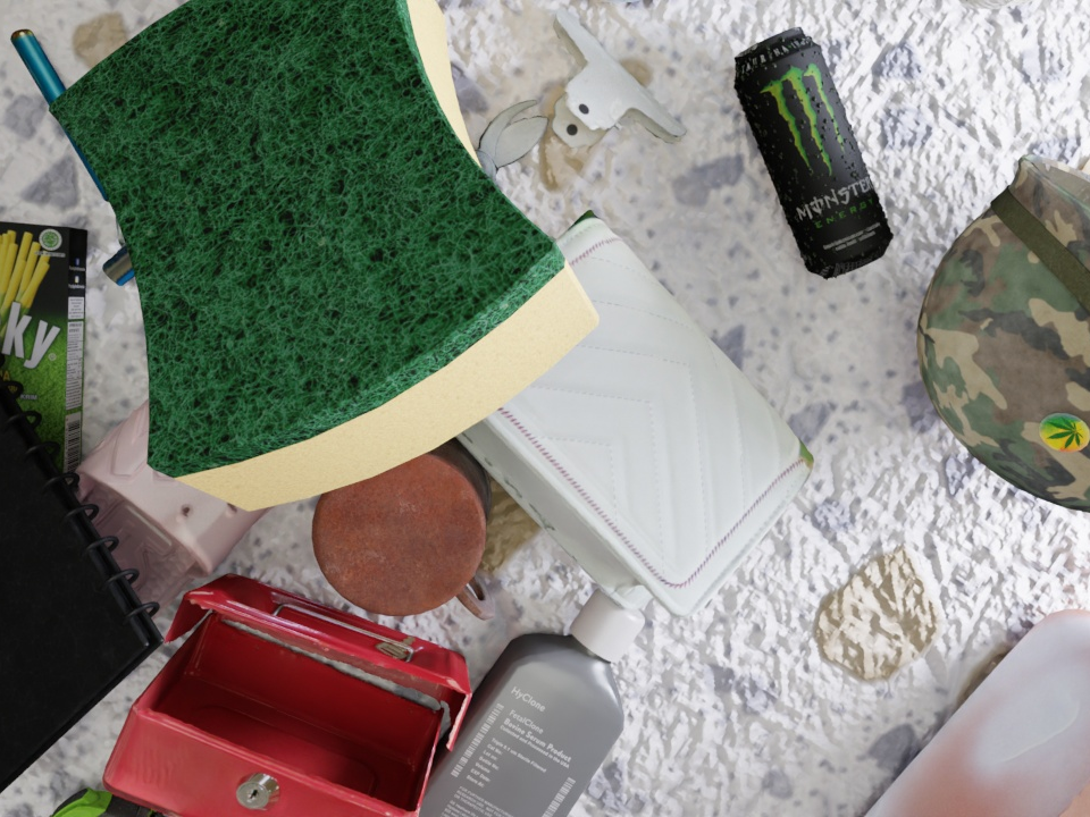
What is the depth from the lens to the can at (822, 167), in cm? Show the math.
Edges: (763, 39), (855, 270)
Physical span parallel to the image plane ~ 14.3 cm
Span in the image = sqrt((855 - 763)**2 + (270 - 39)**2) = 249 px
Focal length ~ 1040 px
Distance = focal length * physical span / span in the image = 1040 * 14.3 / 249 = 59.7 cm
